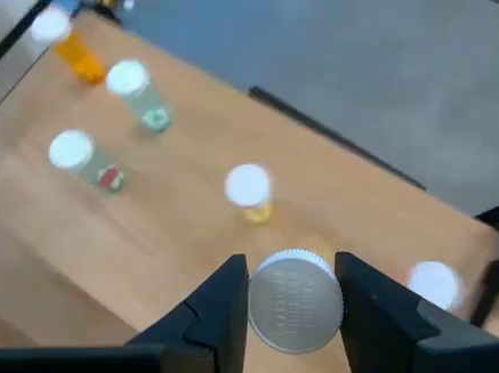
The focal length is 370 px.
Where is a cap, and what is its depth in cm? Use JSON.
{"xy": [247, 180], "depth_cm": 22.0}
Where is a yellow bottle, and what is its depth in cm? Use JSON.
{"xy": [51, 30], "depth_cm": 26.4}
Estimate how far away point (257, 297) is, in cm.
9.9
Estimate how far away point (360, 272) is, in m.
0.091
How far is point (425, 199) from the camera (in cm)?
26.9
